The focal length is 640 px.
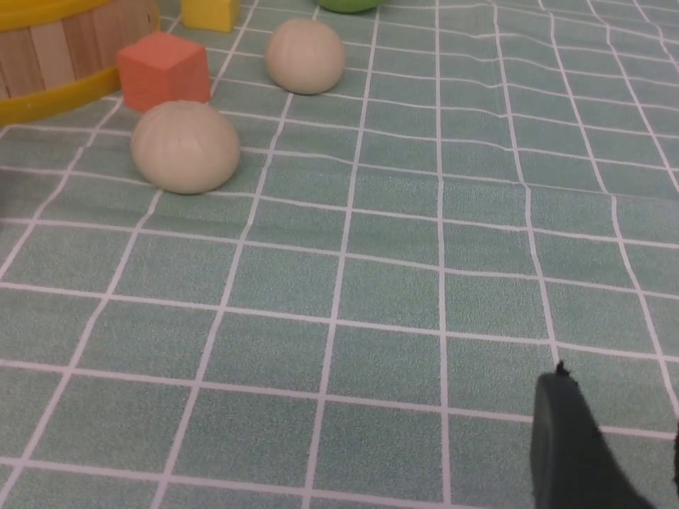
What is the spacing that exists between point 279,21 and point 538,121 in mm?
218

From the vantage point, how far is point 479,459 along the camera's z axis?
0.770 feet

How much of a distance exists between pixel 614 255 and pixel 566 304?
0.159ft

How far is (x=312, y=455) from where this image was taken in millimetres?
235

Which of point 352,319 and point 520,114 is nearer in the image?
point 352,319

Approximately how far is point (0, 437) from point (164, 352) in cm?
6.4

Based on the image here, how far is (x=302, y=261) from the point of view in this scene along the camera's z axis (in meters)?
0.31

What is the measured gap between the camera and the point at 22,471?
0.23 metres

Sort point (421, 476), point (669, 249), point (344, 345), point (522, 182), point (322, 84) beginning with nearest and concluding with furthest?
1. point (421, 476)
2. point (344, 345)
3. point (669, 249)
4. point (522, 182)
5. point (322, 84)

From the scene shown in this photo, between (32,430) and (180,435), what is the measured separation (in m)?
0.05

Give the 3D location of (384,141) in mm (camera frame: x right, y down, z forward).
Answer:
(27, -69, 391)

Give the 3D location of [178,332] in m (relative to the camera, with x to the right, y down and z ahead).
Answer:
(-0.068, 0.033, 0.274)

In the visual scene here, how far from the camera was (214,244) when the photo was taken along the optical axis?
31.4 centimetres

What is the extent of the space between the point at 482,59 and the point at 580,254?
217 mm

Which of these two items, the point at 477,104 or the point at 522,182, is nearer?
the point at 522,182

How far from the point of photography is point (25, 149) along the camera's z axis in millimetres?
364

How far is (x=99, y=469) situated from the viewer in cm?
23.0

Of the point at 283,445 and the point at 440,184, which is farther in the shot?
the point at 440,184

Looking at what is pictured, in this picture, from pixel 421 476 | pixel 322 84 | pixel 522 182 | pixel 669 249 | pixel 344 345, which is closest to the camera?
pixel 421 476

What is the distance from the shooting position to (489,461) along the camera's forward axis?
234 millimetres

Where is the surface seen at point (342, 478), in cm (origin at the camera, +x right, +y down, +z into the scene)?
(0.1, 8.0, 22.8)

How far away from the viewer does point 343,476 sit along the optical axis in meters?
0.23

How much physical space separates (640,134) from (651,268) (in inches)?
5.21
